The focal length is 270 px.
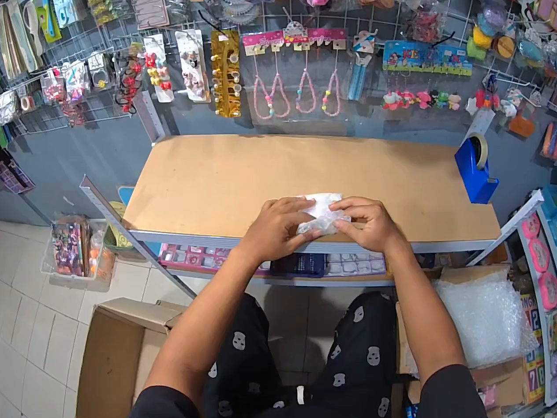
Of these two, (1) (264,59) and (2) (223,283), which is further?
(1) (264,59)

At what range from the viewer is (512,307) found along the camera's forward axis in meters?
0.529

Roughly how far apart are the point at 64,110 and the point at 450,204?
110.5cm

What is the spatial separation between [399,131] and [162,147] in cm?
64.1

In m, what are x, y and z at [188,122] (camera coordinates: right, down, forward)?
(-0.253, -0.243, 0.710)

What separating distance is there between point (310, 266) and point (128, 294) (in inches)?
39.18

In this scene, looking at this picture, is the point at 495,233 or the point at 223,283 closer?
the point at 223,283

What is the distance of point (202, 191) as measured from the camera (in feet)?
1.880

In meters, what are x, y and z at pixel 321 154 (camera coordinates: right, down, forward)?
(0.103, -0.127, 0.629)

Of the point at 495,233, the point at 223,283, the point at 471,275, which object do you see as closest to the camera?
the point at 223,283

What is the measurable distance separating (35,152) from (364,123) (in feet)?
4.329

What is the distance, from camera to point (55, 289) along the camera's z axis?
1139 millimetres

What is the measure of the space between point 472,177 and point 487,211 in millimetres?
93

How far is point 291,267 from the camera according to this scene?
69.8cm

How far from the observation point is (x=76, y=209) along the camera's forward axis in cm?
118.5

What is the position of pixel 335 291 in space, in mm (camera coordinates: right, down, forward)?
(245, 352, 1109)

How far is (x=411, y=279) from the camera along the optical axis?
1.362 ft

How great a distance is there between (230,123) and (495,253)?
131.8cm

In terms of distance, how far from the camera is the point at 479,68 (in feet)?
1.499

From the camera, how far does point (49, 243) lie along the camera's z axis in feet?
3.820

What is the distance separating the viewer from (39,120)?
2.236ft

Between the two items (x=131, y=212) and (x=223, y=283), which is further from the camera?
(x=131, y=212)

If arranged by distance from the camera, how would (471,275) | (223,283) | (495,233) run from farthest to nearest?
(471,275)
(495,233)
(223,283)
